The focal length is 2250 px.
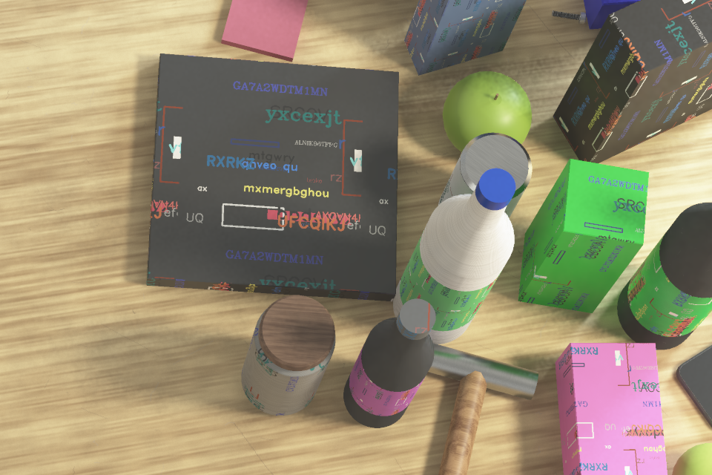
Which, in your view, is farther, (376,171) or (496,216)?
(376,171)

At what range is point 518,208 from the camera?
7.006 ft

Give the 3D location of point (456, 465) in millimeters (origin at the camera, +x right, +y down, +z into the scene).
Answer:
(90, 204, 2011)

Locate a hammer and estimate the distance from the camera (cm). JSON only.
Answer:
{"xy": [472, 398], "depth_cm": 203.5}

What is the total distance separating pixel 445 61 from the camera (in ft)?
7.083

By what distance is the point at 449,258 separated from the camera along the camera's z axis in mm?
1894

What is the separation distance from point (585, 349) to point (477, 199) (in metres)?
0.269

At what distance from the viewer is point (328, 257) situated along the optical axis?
2.068m

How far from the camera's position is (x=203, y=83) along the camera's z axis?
2.112 meters

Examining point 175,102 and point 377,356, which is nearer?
point 377,356

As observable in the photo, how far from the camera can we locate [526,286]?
6.790 feet

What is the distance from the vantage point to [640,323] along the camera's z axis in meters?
2.067

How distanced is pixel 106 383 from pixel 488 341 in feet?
1.164

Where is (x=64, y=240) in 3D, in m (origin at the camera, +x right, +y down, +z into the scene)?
(-0.267, 0.002, 2.060)

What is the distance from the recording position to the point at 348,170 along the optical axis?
2.101 metres

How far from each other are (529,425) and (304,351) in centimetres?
26.9

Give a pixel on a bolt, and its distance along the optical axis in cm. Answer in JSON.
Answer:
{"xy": [571, 15], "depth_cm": 220.7}

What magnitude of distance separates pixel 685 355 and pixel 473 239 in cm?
33.5

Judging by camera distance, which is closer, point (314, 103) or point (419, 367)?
point (419, 367)
